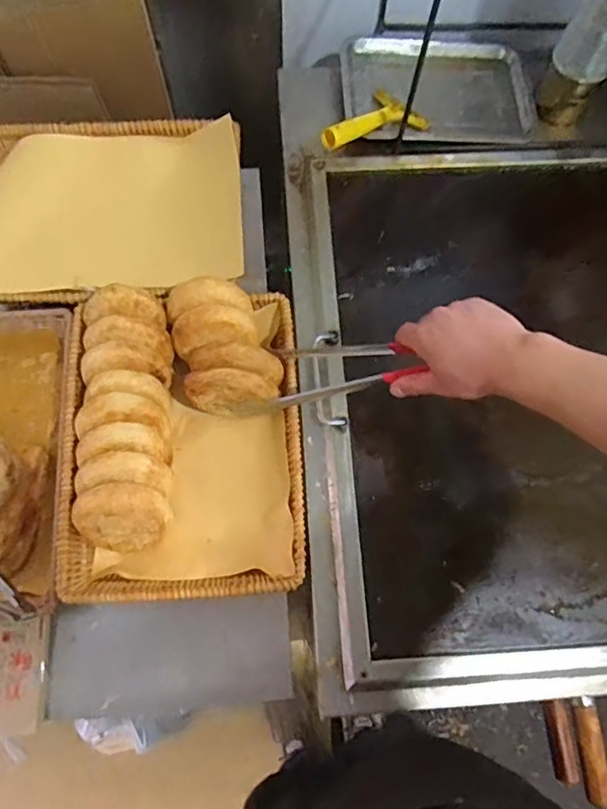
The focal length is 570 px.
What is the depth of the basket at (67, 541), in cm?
71.5
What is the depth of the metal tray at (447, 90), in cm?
87.2
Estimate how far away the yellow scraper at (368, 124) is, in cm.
83.0
